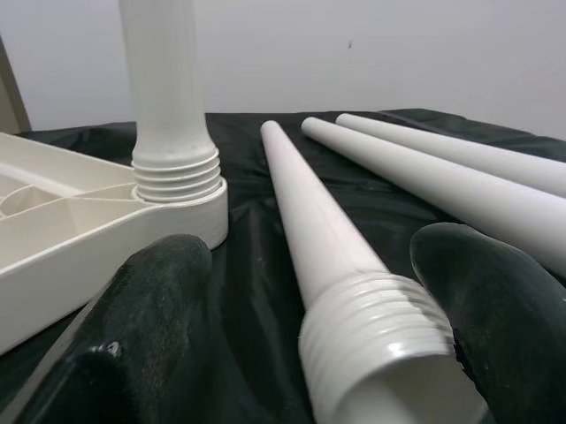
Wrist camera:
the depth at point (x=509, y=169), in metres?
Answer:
0.257m.
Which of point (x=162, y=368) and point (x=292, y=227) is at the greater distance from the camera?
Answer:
Point (x=292, y=227).
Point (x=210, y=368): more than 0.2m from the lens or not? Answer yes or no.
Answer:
No.
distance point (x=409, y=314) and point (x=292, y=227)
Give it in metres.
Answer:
0.088m.
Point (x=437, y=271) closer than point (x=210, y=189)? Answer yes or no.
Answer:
Yes.
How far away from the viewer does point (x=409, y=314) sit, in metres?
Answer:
0.090m.
